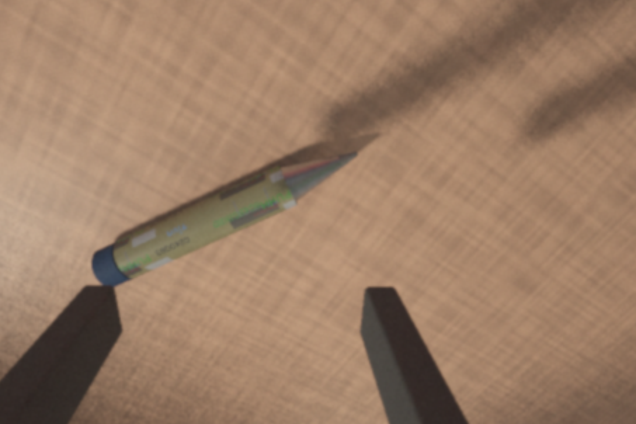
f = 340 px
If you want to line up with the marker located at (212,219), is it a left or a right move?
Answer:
Left
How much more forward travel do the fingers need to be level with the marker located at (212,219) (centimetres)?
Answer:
Around 4.5 cm
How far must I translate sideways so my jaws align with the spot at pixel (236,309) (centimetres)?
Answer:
1.0 cm left
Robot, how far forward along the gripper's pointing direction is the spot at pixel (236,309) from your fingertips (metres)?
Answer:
Around 0.063 m
